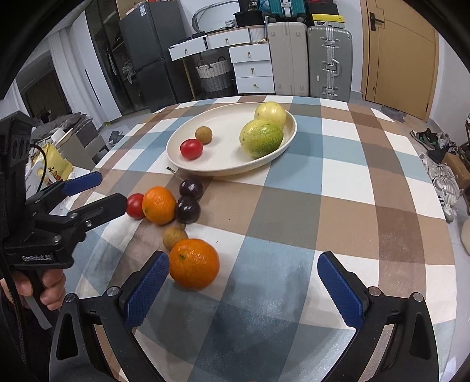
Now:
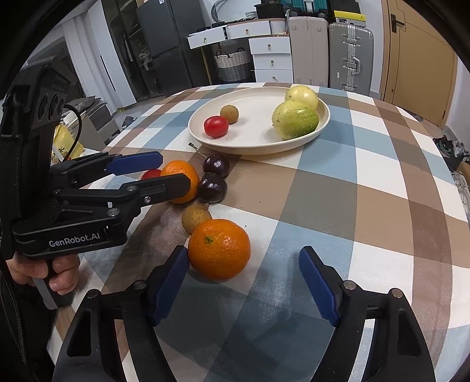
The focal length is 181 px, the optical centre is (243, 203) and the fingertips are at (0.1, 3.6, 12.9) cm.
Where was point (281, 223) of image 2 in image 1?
[247, 238]
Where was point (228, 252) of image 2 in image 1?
[199, 266]
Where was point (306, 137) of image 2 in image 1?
[273, 153]
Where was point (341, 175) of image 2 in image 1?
[306, 188]
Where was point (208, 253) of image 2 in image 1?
[183, 267]
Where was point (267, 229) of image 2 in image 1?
[234, 244]
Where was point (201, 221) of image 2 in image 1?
[178, 240]
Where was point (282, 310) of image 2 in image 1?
[250, 313]
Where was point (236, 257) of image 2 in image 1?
[206, 270]
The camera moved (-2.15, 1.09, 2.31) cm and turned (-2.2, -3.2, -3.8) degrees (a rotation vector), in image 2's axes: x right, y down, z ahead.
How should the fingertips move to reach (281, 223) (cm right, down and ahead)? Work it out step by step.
Match in image 1: (247, 238)
Lens distortion: small
With the camera's turn undone = (247, 238) rotated by (2.2, 3.2, 3.8) degrees = (255, 231)
Parallax in x = 255 - 281 = -26 px
Pixels from centre = 255 - 243 = 12 px
Depth = (focal length × move right - pixels from centre × move ahead) / parallax = (181 × (-2.15) - 12 × 2.31) / (-26) = (-389.15 - 27.72) / (-26) = -416.87 / (-26) = 16.0 cm
Right of the camera = (x - centre x) × depth / focal length = (281 - 243) × 16.0 / 181 = 3.4 cm
Down from the camera = (y - centre y) × depth / focal length = (223 - 203) × 16.0 / 181 = 1.8 cm
Offset = (right, down, depth) - fingertips = (3.4, 1.8, 16.0) - (0.1, 3.6, 12.9) = (3.3, -1.8, 3.1) cm
Would closing now pinch that exact spot? no
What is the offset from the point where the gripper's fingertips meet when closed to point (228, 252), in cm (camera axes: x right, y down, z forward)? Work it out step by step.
Match in image 1: (199, 266)
Lens distortion: too large to triangulate
Depth ≈ 11.6 cm
Right of the camera ≈ -1.0 cm
Down from the camera ≈ 3.3 cm
Offset = (right, down, depth) - fingertips = (-1.0, 3.3, 11.6) - (0.1, 3.6, 12.9) = (-1.1, -0.3, -1.3) cm
Would closing now pinch that exact spot? yes
